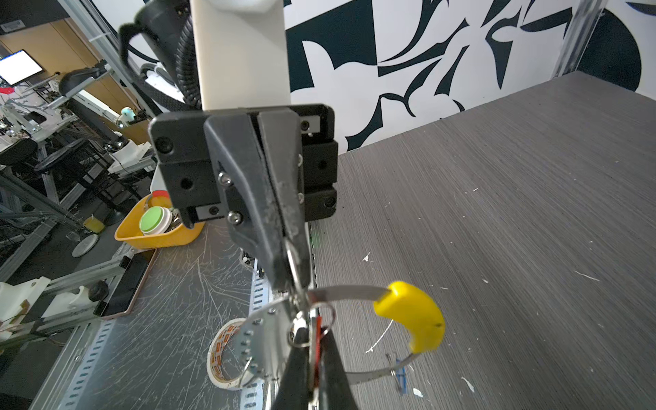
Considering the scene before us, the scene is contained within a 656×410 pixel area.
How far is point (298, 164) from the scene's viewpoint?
9.8 centimetres

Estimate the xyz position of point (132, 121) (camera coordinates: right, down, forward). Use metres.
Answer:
(-0.740, -0.331, 0.947)

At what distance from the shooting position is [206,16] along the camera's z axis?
99mm

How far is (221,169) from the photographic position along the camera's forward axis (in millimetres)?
111

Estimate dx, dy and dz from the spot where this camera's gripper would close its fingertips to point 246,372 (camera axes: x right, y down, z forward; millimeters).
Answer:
(-97, 180, 248)

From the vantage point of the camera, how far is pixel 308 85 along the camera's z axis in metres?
0.590

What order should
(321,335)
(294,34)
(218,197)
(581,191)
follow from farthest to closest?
(294,34) > (581,191) > (218,197) > (321,335)

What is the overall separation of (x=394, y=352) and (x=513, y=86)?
74.0cm

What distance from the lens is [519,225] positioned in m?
0.375

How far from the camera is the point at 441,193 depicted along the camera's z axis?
18.14 inches

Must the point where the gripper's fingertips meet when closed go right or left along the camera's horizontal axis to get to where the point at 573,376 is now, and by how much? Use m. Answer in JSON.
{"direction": "right", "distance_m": 0.292}

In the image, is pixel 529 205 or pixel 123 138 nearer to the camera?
pixel 529 205

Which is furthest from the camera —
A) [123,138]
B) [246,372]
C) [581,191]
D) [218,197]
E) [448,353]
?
[123,138]

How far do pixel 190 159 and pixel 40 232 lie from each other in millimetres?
3494

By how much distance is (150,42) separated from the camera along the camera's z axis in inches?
6.18

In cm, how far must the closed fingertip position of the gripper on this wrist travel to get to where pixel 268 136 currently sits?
8.3

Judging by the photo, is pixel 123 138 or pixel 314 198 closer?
pixel 314 198

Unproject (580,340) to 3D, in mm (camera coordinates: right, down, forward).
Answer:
(317, 146, 272)

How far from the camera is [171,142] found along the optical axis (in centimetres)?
11.3

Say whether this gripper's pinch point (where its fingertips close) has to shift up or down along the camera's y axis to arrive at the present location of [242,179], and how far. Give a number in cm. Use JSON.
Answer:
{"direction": "up", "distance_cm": 6.0}

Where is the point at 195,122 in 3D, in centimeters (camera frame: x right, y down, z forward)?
(-5.6, -3.8, 11.1)

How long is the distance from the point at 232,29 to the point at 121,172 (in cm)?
126.3

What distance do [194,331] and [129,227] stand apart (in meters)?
0.390

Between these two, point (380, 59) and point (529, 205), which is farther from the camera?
point (380, 59)

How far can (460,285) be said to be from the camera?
0.346m

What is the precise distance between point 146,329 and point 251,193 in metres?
0.555

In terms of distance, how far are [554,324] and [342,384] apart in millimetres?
382
